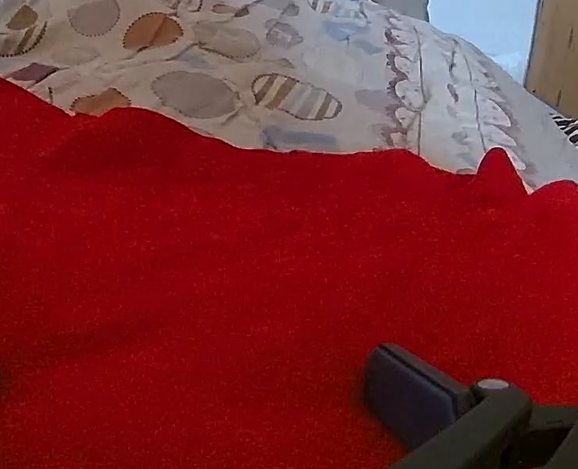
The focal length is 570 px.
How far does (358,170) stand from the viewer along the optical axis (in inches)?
13.05

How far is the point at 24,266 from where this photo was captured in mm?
196

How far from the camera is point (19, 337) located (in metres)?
0.162

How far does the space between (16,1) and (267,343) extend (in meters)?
0.577

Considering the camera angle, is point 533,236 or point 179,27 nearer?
point 533,236

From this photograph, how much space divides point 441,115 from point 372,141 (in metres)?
0.100

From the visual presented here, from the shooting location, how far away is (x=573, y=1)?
1199 mm

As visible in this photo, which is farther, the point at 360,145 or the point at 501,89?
the point at 501,89

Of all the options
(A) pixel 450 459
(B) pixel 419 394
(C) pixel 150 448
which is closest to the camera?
(A) pixel 450 459

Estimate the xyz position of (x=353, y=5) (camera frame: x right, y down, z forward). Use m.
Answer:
(0.100, -0.320, 0.773)

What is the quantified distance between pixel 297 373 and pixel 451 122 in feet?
1.283

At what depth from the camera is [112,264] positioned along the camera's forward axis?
0.205 metres

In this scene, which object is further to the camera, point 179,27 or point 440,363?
point 179,27

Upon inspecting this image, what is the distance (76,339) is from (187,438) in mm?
50

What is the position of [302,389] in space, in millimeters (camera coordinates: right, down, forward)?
(5, 44, 162)

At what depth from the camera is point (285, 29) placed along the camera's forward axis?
24.74 inches

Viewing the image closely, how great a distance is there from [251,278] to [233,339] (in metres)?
0.036

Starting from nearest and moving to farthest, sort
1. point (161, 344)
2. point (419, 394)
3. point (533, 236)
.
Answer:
point (419, 394), point (161, 344), point (533, 236)

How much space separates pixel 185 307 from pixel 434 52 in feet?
1.759

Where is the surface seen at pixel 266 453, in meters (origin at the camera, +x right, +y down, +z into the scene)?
(-0.004, 0.055, 0.140)

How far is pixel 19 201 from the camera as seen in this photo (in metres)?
0.234

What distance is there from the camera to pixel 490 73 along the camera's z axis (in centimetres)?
65.1

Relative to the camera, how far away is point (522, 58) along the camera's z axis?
4.841 ft
